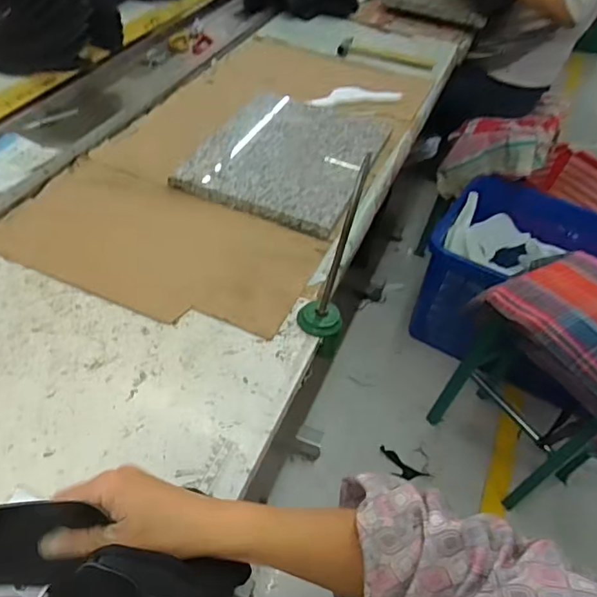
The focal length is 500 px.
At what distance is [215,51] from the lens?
134.8 centimetres

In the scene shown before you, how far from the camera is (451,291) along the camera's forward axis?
1518 millimetres

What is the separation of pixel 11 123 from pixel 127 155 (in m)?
0.228

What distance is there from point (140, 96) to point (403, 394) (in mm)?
1023

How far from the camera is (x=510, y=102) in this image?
1.729 m

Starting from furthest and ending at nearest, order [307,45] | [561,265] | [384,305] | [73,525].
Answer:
[384,305]
[307,45]
[561,265]
[73,525]

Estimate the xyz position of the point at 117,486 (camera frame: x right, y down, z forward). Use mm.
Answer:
(-118, 121, 293)

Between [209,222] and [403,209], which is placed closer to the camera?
[209,222]

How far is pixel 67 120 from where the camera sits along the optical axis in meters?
1.010

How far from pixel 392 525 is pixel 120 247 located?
59.6 cm

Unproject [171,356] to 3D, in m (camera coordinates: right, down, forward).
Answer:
(-0.165, 0.078, 0.625)

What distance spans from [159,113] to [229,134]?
17.6 cm

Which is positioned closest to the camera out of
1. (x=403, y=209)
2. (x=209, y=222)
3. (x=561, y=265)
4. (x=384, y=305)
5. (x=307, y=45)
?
(x=209, y=222)

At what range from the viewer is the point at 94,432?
527 mm

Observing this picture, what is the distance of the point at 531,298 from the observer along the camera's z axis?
1.132m

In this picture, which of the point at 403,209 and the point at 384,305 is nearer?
the point at 384,305

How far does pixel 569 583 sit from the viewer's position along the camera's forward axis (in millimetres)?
267

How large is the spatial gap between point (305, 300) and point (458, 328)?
93.4cm

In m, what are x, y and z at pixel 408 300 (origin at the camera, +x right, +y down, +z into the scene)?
(0.354, 0.033, 1.784)

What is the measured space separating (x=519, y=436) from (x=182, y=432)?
117.4cm

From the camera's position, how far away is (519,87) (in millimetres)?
1682

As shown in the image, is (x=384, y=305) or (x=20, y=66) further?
(x=384, y=305)

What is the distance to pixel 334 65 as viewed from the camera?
53.51 inches
